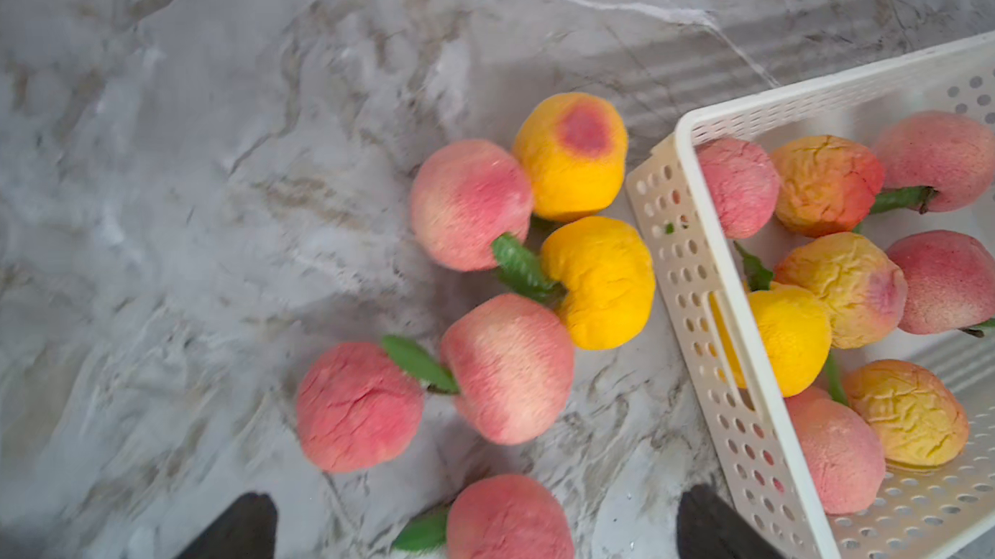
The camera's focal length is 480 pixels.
Compute the depth of the wrinkled yellow-orange peach located at column 842, row 268 in camera coordinates. No need to be exact. Reply in plain English.
Close to 0.30 m.
distance from camera to the pink peach located at column 473, row 193? No need to be exact. Reply in plain English.
Roughly 0.25 m from the viewpoint.
Quick check: width of the pink peach located at column 473, row 193? No need to be exact. Reply in plain English.
That'd be about 0.07 m.
